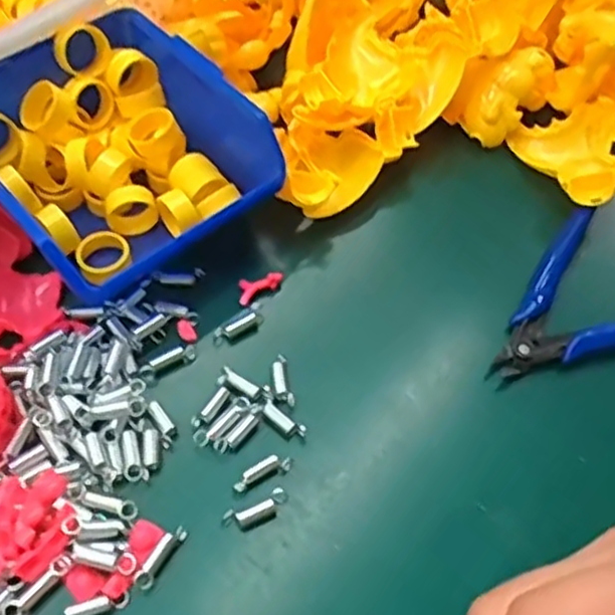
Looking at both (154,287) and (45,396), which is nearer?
(45,396)

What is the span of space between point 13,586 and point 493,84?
34.1cm

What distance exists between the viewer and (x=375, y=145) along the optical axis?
1.291ft

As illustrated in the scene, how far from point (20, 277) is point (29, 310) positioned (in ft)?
0.065

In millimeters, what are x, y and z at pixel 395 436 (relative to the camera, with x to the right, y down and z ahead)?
(38, 56, 313)

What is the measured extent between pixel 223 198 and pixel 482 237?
0.139 metres

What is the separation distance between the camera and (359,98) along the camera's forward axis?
397 mm

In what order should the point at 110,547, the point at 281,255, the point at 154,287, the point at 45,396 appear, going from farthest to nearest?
the point at 281,255
the point at 154,287
the point at 45,396
the point at 110,547

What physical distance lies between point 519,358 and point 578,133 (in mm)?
152

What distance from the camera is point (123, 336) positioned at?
0.332 metres

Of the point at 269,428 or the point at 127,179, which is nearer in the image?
the point at 269,428

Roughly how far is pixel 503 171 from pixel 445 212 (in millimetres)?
41

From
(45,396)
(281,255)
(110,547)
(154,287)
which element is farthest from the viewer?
(281,255)

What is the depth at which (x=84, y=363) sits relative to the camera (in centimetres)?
31.8

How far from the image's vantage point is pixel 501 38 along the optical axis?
1.394 feet

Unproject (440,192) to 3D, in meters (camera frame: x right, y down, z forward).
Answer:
(0.073, -0.063, 0.396)

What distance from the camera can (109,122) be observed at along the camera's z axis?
1.229 ft

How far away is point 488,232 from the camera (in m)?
0.383

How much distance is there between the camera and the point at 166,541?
0.918 ft

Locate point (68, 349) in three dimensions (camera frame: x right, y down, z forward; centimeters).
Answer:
(-10.6, 1.9, 32.0)

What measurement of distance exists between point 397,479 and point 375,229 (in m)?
0.145

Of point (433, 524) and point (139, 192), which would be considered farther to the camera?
point (139, 192)

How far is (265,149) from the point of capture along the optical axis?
337 mm
